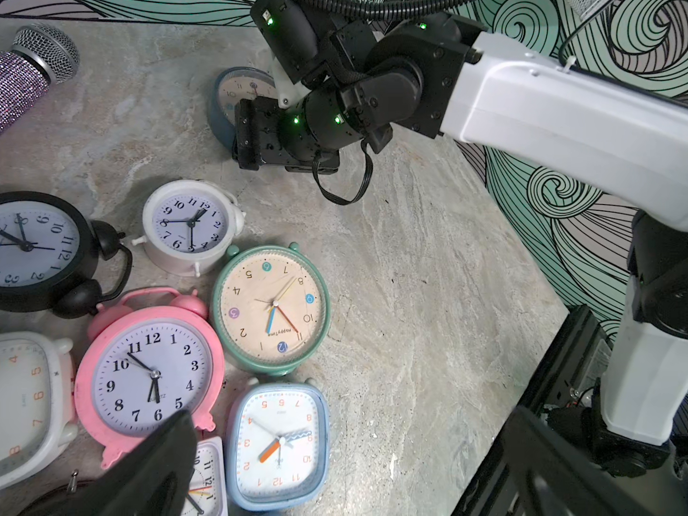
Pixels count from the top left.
Distance the end effector must still advance to draw level with the mint-green round clock at (269,304)? 20.9 cm.
Distance the end effector must still advance to draw level with the glitter microphone? 29.2 cm.
Distance the end effector must still advance to draw level with the pink clock at (152,366)? 13.5 cm.
Would you say the mint-green round clock at (269,304) is left or right of the gripper? Left.
